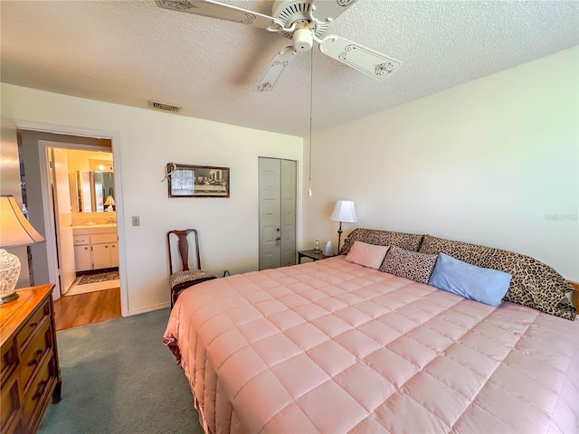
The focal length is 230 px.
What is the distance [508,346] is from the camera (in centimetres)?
117

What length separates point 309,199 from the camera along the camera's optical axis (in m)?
3.98

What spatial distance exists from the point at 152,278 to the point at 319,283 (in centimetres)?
217

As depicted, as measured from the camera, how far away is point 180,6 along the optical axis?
985 millimetres

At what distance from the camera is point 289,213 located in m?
4.07

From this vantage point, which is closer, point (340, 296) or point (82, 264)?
point (340, 296)

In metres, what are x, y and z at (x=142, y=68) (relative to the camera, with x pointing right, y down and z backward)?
(-1.15, -1.17, -1.84)

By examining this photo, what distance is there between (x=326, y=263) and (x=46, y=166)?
3687 millimetres

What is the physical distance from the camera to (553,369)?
101cm

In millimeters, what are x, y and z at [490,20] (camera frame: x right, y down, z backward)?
(1162, -1136, -1354)

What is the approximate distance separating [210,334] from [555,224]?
2.49 m

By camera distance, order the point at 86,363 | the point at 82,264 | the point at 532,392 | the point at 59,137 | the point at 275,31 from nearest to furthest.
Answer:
the point at 532,392 < the point at 275,31 < the point at 86,363 < the point at 59,137 < the point at 82,264

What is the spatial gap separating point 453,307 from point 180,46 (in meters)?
2.55

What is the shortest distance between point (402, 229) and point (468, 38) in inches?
68.4

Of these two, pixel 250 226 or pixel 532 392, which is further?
pixel 250 226

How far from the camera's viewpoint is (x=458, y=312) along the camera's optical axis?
59.8 inches

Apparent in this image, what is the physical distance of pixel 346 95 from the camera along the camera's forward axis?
2.33 meters

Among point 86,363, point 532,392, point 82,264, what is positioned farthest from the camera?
point 82,264

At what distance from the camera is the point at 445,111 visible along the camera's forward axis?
226cm

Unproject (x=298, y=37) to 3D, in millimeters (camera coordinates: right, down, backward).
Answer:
(47, -896, -1171)

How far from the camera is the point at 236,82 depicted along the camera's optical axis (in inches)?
81.4

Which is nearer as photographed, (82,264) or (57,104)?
(57,104)

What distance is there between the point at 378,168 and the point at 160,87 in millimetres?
2452
